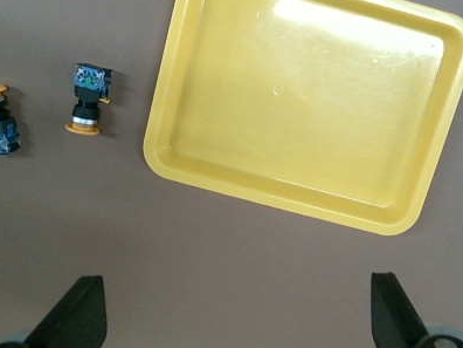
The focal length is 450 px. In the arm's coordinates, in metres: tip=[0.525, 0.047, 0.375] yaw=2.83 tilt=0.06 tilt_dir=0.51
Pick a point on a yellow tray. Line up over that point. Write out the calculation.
Yellow tray: pixel (308, 94)
Going straight down, the gripper lands at: (269, 115)
Gap right in the image ≈ 0.046 m
Gap up in the image ≈ 0.025 m
Image right, in the arm's axes = (cos(yaw), sin(yaw)) = (cos(2.83), sin(2.83)) = (-0.952, 0.307)
Image up, in the arm's axes = (-sin(yaw), cos(yaw)) = (-0.307, -0.952)
Move = gap right × image right + gap up × image up = 0.046 × (-0.952, 0.307) + 0.025 × (-0.307, -0.952) = (-0.051, -0.010) m
New position = tip + move = (0.525, 0.047) + (-0.051, -0.010) = (0.474, 0.037) m
Length of the move = √((-0.051)² + (-0.010)²) = 0.052 m
Lined up already (within 0.02 m)? 0.052 ≥ 0.02, so no
